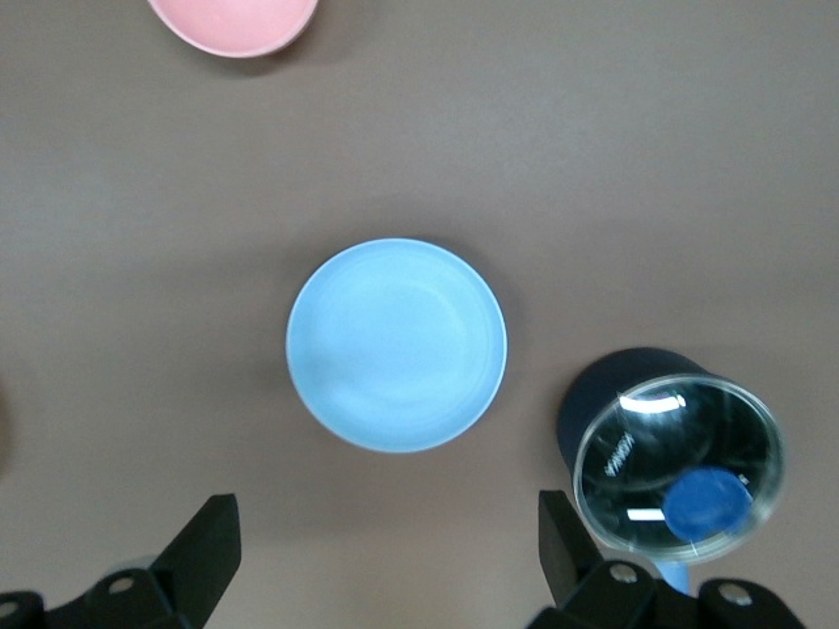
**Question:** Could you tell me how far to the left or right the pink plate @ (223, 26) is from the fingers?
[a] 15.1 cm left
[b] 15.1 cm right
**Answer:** [a]

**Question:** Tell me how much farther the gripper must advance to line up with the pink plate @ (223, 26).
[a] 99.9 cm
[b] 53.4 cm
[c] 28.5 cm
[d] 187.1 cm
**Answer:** [c]

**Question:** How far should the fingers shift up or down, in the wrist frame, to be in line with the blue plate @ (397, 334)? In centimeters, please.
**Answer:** 0.6 cm up

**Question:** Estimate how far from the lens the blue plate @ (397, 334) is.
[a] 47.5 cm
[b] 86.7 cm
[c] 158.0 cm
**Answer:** [a]

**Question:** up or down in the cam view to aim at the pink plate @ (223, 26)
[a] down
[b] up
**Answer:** [b]

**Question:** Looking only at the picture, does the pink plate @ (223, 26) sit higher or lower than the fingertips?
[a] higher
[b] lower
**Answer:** [a]

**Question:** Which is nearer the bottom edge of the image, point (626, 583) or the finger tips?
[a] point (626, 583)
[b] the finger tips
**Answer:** [a]

